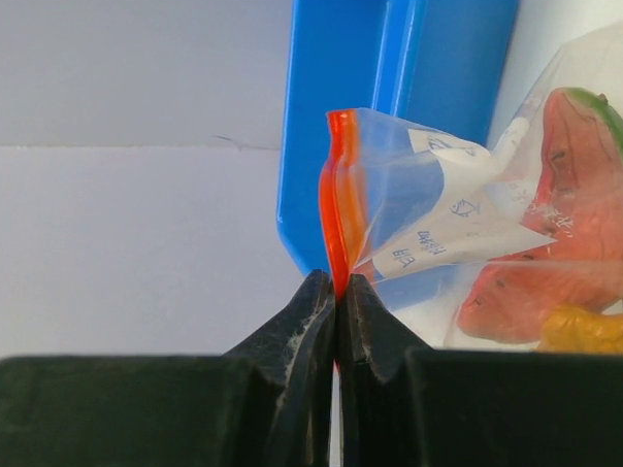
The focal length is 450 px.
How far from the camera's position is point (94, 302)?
0.733 m

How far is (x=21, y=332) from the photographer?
701 mm

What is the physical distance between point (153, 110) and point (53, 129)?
0.560 ft

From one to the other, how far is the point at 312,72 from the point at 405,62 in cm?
28.9

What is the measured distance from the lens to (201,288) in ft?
2.547

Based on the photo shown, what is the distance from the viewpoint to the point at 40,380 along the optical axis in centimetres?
3.5

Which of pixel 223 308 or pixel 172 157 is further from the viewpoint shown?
pixel 172 157

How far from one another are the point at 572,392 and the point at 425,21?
35.0 centimetres

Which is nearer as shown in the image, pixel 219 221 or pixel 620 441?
pixel 620 441

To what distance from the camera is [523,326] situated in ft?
0.859

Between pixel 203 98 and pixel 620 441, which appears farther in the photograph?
pixel 203 98

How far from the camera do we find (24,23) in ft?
2.330

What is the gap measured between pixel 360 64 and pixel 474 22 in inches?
10.54

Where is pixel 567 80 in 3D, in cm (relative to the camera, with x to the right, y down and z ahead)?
(20.2, -12.1, 33.3)

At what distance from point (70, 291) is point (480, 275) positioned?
26.90 inches

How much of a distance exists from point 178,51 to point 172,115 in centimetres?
11.5

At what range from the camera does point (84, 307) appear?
2.390 ft

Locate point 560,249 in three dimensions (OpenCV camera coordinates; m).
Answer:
(0.156, 0.010, 0.266)

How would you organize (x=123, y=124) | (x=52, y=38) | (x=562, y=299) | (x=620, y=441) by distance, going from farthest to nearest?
(x=123, y=124) > (x=52, y=38) > (x=562, y=299) > (x=620, y=441)

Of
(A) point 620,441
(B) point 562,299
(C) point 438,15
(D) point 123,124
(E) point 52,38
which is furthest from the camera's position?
(D) point 123,124

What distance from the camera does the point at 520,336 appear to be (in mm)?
264

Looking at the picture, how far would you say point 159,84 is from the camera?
793 millimetres

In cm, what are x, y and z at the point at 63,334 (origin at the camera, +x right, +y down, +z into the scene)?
(-37.9, 15.5, 71.1)
